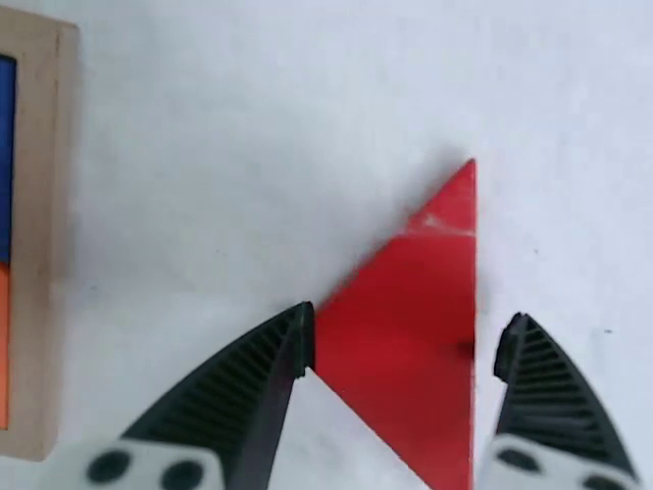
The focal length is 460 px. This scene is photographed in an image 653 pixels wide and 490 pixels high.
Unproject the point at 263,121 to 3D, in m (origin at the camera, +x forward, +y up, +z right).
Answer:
(0.106, 0.028, -0.017)

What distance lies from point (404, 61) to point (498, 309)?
6.7 centimetres

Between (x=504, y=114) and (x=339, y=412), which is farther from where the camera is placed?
(x=339, y=412)

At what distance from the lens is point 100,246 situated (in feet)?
0.383

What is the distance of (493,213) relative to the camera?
0.113 m

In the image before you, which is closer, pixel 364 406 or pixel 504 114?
pixel 504 114

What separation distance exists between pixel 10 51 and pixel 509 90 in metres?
0.111

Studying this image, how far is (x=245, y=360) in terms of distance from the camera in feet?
0.329

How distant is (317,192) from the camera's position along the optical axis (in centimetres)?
11.1

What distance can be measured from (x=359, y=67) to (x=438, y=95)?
1.9cm

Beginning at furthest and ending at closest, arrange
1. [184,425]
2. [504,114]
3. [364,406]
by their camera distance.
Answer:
[364,406] → [504,114] → [184,425]

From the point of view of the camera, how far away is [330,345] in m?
0.123

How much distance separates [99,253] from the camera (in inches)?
4.62

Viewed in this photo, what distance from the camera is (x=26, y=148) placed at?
10.8cm

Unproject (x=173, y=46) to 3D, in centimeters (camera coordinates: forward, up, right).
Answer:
(10.1, 4.4, -3.6)

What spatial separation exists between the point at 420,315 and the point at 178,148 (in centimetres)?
7.3

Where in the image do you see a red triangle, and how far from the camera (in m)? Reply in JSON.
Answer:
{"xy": [418, 306], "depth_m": 0.120}

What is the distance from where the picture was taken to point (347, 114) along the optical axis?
0.105 meters
